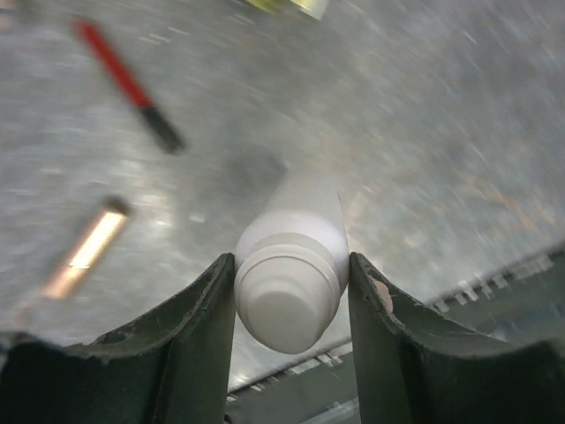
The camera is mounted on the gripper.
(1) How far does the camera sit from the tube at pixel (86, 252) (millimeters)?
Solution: 277 mm
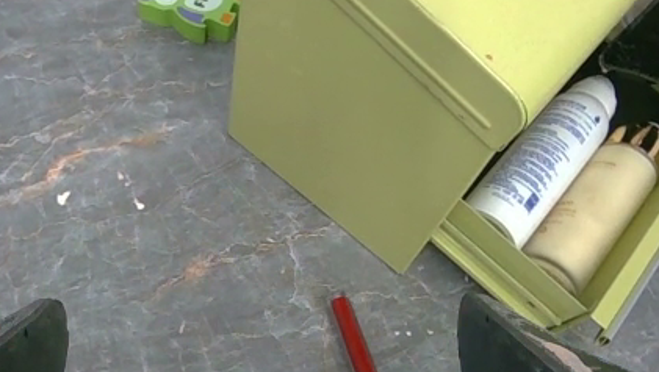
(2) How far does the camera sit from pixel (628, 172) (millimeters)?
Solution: 435 mm
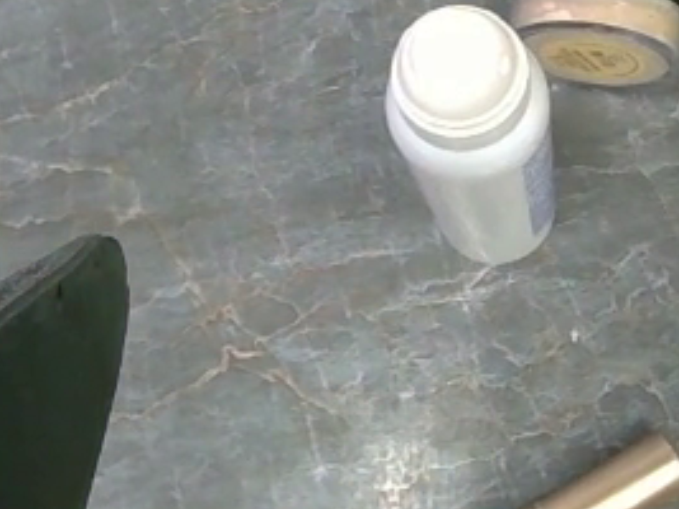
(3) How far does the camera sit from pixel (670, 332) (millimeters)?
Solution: 379 mm
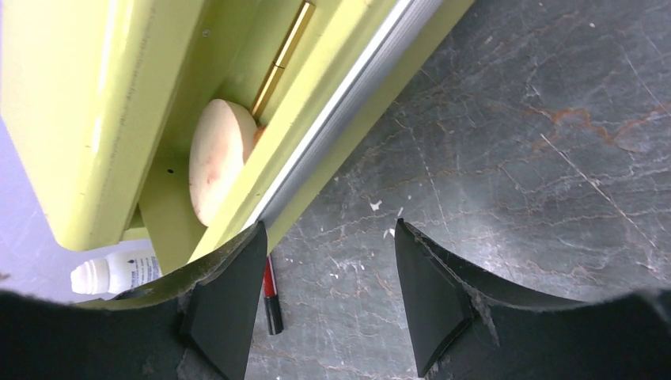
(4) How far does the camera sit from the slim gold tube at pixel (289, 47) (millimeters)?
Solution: 225 mm
